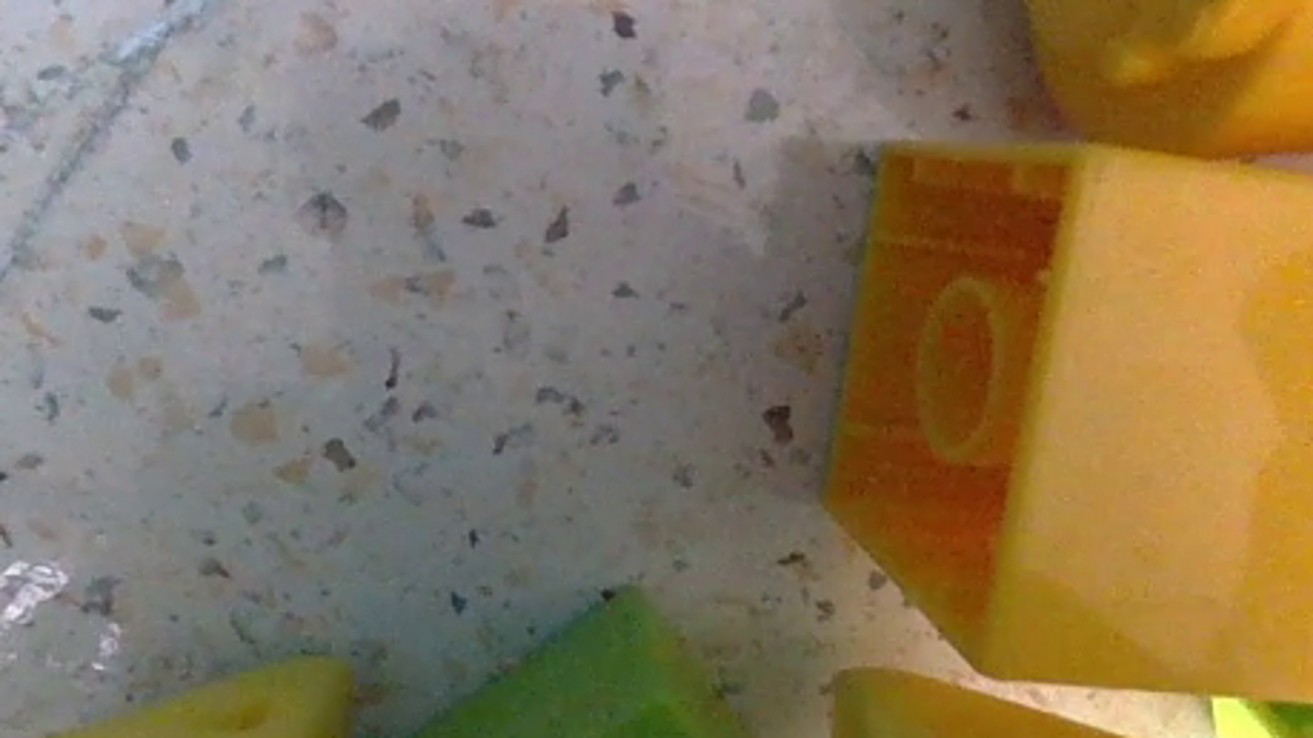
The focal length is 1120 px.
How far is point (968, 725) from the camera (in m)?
0.08
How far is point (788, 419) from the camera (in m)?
0.09
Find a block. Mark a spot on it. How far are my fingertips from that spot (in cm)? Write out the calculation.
Where the fingertips would meet: pixel (598, 719), depth ~ 9.3 cm
Block: pixel (1165, 439), depth ~ 6.4 cm
Forward = object depth - fingertip depth = 6.4 - 9.3 = -2.9 cm
Right of the fingertips ~ 3.2 cm
Down from the fingertips ~ -2.7 cm
Distance = sqrt(forward**2 + right**2 + down**2) = sqrt((-2.9)**2 + 3.2**2 + (-2.7)**2) = 5.1 cm
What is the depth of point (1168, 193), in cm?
6.1
